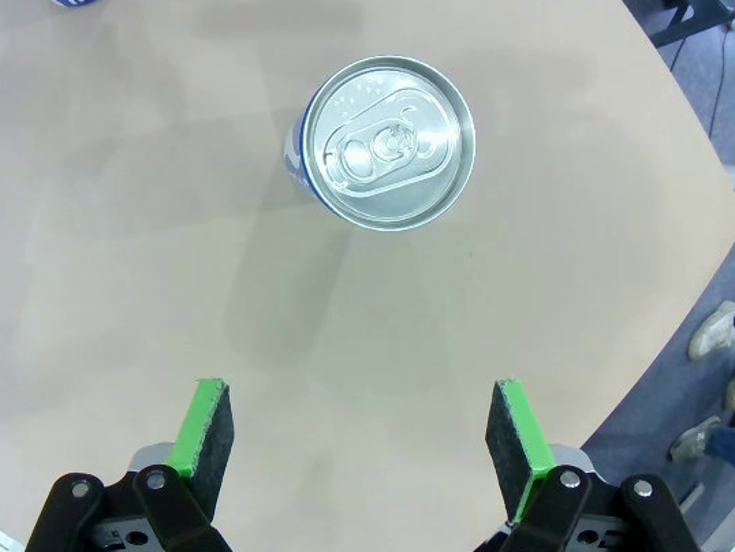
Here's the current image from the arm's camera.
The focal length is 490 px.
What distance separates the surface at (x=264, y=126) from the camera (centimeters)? Approximately 25.2 cm.
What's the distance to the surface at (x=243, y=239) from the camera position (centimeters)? Approximately 26.4 cm.
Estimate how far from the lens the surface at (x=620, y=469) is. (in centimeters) Approximately 157.5 cm.
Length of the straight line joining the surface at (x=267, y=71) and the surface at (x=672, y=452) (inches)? Approximately 79.6 in.
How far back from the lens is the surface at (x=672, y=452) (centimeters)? Approximately 159.8 cm.
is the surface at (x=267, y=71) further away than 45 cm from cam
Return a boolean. False
